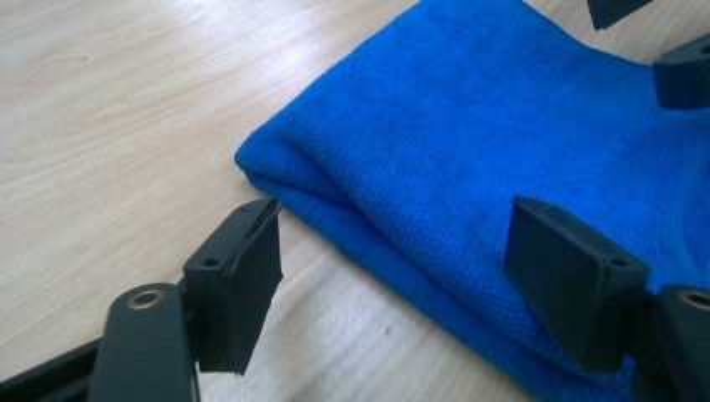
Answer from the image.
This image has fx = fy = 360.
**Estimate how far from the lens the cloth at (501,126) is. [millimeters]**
About 140mm.

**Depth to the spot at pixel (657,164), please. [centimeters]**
Around 13.1cm.

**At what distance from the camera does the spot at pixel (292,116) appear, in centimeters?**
Roughly 13.0cm from the viewpoint.

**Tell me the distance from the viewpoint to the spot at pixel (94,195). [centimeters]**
About 14.8cm from the camera.

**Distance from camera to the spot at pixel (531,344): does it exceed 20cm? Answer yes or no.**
no

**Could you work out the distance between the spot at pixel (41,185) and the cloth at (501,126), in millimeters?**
My estimate is 190mm.

